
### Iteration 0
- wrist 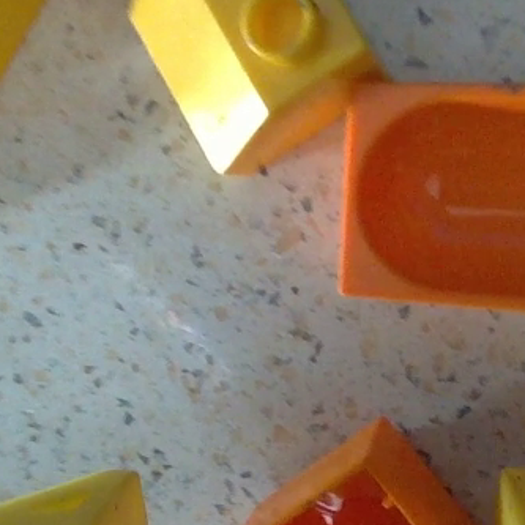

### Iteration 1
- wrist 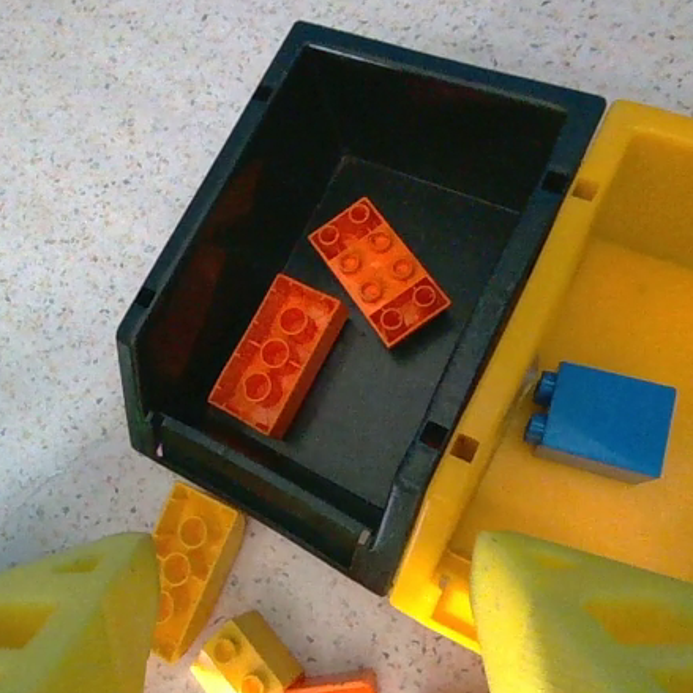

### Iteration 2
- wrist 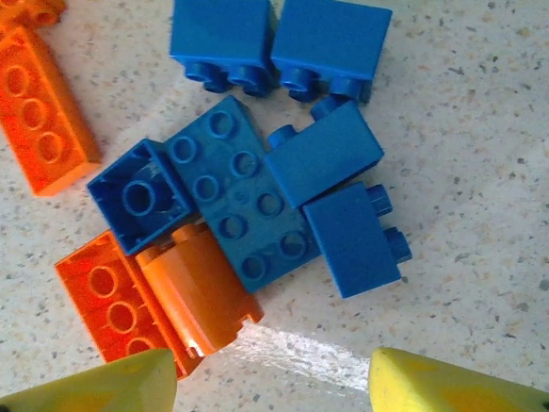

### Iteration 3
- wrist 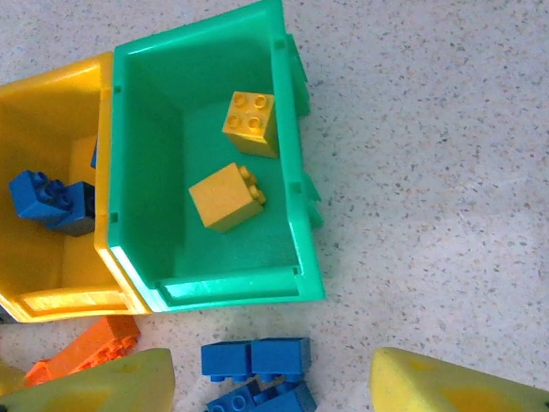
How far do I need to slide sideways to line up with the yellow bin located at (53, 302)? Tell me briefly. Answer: Approximately 16cm to the left.
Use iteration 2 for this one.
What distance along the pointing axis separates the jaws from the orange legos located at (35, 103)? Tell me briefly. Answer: The orange legos located at (35, 103) is 9cm ahead.
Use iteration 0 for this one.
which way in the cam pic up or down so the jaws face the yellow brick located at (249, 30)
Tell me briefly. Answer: Up, toward the yellow brick located at (249, 30).
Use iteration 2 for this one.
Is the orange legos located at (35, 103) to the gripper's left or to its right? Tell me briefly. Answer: The orange legos located at (35, 103)? left.
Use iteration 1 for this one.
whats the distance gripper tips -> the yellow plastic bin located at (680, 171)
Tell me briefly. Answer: It's 18cm.
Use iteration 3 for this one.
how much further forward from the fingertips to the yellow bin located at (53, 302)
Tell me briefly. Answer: The yellow bin located at (53, 302): 15cm.
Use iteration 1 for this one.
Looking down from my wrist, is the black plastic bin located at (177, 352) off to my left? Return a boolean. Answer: true
